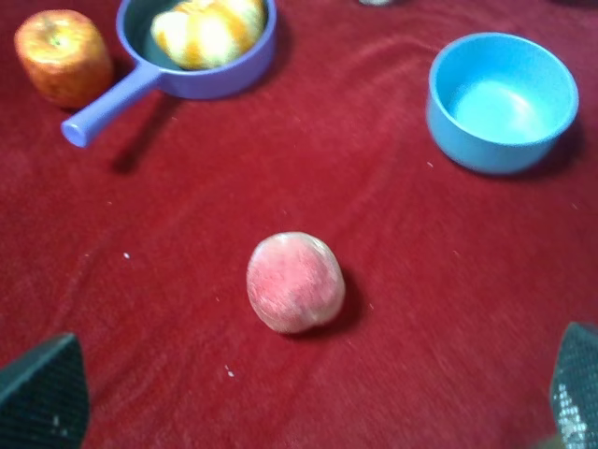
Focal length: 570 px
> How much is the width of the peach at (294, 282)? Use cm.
I'd say 6.7 cm.
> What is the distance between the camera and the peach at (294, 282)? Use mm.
Its depth is about 370 mm.
